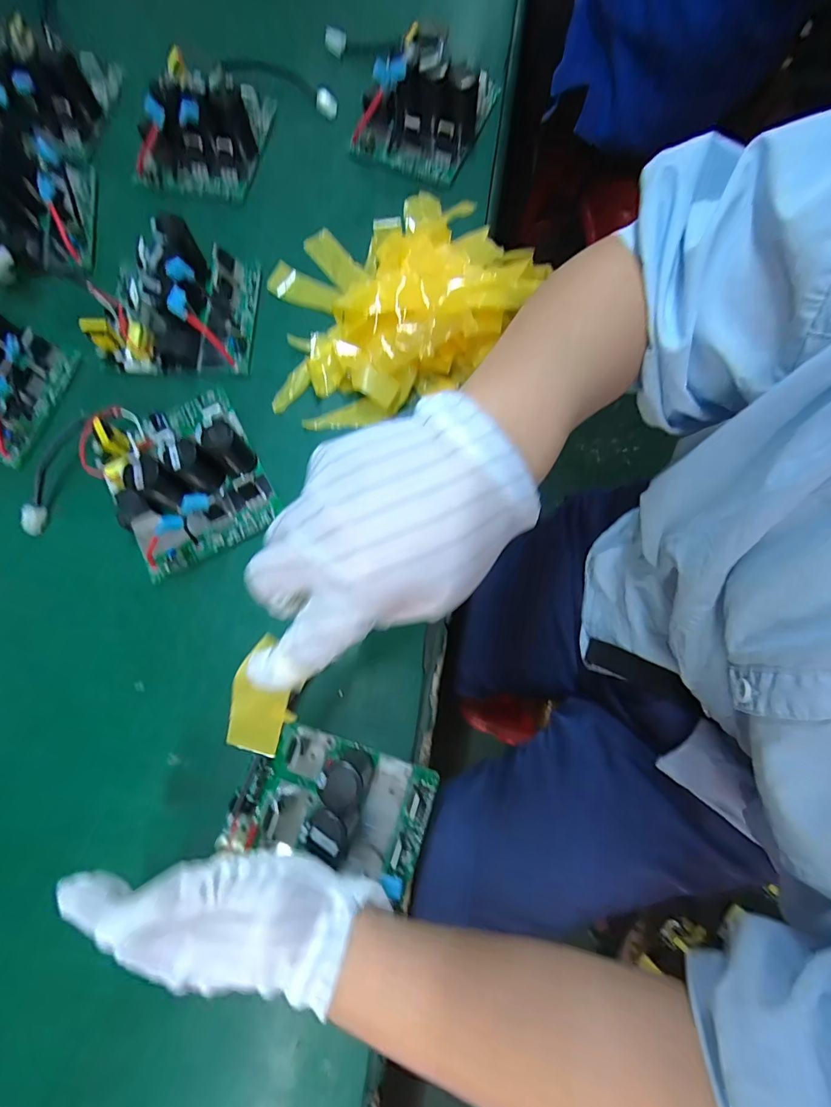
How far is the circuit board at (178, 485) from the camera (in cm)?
36.4
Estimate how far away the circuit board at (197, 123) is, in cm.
44.4
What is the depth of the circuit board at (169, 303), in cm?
39.9
